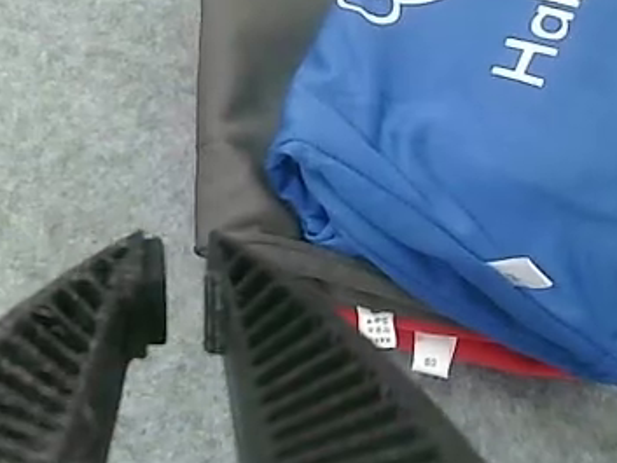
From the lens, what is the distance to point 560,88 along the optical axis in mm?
303

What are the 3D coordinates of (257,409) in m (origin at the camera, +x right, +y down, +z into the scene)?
(-0.006, 0.022, 0.099)

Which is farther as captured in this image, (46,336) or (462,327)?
(462,327)

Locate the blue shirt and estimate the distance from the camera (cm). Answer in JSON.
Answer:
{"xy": [519, 145], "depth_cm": 29.4}

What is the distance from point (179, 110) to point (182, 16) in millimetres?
48

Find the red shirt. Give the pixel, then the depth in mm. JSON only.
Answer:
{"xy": [502, 359], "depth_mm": 321}

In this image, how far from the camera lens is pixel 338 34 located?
0.311 m

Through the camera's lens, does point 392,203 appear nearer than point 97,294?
No

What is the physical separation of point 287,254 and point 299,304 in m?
0.158

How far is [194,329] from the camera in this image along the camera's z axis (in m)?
0.304

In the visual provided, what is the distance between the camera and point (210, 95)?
0.302m

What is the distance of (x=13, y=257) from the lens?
0.295 m

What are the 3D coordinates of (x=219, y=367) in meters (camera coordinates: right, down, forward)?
(-0.034, 0.051, 0.304)

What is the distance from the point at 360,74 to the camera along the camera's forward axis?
0.991ft

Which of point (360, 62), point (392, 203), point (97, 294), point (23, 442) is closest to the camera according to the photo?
point (23, 442)

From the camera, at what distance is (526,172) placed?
29.0cm

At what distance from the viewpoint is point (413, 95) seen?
12.15 inches

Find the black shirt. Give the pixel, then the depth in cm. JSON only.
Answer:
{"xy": [240, 77], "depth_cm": 30.7}

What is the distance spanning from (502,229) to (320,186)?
0.063 m

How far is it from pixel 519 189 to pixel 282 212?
0.083 meters
